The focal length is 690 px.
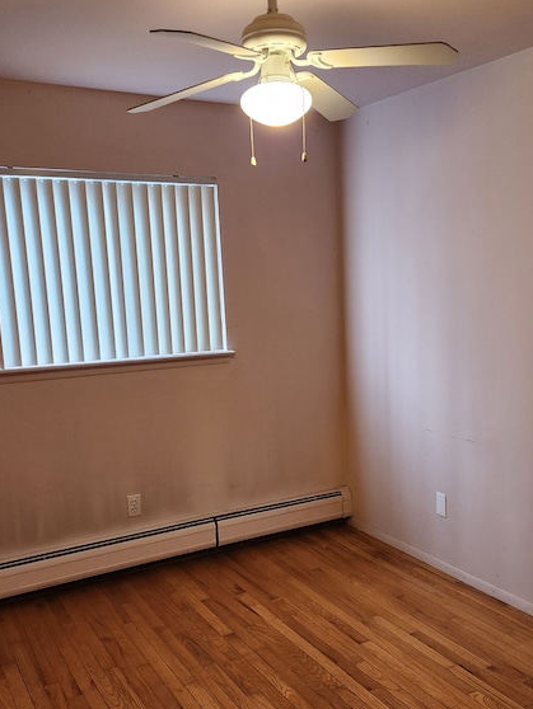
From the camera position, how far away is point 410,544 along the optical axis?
3807 millimetres

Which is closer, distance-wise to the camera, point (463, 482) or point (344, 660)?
point (344, 660)

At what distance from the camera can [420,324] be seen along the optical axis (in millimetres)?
3617

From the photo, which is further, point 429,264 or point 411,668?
point 429,264

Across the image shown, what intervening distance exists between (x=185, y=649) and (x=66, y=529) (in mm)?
1045

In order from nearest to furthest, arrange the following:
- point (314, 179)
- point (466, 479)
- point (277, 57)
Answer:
point (277, 57) → point (466, 479) → point (314, 179)

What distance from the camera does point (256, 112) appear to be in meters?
2.04

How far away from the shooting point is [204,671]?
2714 millimetres

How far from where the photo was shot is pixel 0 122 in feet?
11.0

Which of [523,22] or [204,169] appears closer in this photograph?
[523,22]

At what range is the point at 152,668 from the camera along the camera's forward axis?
2.76 metres

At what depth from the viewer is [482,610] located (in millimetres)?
3097

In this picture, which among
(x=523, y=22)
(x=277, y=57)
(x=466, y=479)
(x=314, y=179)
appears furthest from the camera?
(x=314, y=179)

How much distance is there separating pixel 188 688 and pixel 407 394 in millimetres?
1902

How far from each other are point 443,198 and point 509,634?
80.8 inches

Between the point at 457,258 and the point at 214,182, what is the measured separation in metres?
1.39

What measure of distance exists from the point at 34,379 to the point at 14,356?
145mm

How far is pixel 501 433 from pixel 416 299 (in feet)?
2.83

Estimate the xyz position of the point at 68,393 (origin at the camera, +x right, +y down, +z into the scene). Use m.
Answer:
(-1.01, 0.20, 3.57)

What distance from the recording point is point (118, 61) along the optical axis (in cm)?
303

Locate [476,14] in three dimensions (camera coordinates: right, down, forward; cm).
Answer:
(76, -122, 255)

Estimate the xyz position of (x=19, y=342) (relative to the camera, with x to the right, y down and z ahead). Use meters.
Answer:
(-1.21, -0.05, 3.47)

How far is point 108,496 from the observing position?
3690mm
